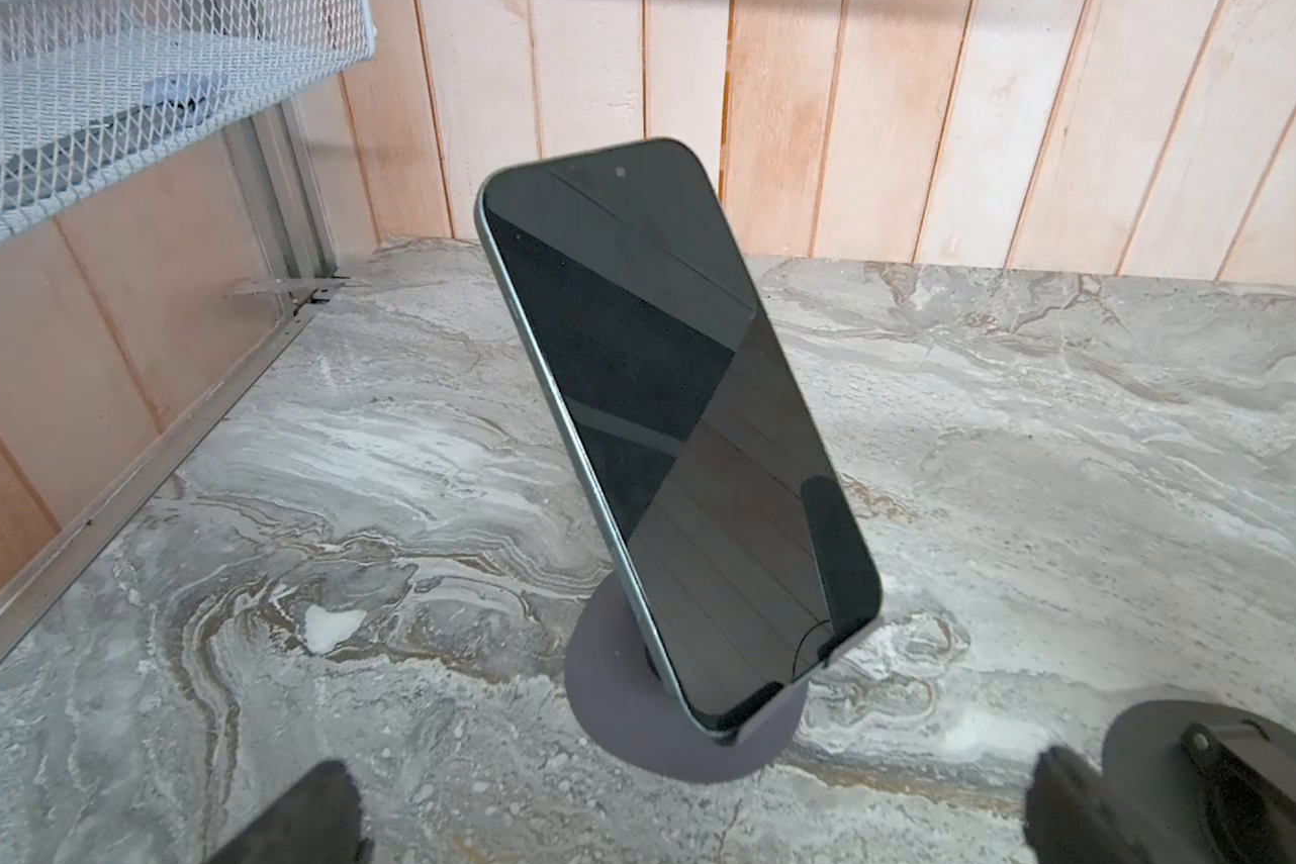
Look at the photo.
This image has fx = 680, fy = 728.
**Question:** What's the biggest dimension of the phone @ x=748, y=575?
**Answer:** That's around 14.5 centimeters.

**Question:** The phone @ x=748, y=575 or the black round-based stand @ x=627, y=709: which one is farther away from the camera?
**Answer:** The black round-based stand, I'd say.

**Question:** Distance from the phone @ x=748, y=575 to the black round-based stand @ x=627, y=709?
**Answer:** My estimate is 7.4 centimeters.

